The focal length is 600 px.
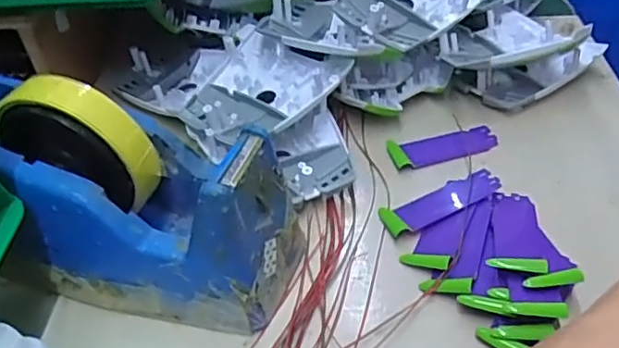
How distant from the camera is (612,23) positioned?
2.317ft

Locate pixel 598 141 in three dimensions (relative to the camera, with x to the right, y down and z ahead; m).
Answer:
(0.208, -0.024, 0.417)

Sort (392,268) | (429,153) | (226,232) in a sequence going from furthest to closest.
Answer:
(429,153), (392,268), (226,232)

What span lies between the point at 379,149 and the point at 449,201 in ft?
0.23

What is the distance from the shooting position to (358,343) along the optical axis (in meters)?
0.30

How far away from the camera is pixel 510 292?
311 millimetres

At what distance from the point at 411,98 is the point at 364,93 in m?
0.04

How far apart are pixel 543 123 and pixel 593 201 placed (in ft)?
0.27

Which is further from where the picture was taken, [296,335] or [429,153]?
[429,153]

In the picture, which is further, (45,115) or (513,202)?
(513,202)

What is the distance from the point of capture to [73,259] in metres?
0.33

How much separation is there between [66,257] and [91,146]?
6.8 cm

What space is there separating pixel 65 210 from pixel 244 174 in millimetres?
91

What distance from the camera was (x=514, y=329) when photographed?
0.976ft

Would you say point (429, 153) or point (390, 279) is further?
point (429, 153)

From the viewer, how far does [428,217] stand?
36.8cm

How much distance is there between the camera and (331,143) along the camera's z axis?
1.363ft

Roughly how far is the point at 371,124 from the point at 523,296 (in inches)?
7.18

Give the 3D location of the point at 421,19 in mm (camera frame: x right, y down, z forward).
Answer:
(84, -114, 443)

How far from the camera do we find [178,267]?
0.30 metres

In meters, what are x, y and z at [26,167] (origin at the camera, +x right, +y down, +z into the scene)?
(-0.137, -0.003, 0.302)

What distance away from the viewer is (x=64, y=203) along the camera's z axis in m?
0.30

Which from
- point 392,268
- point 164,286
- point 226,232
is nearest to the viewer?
point 226,232
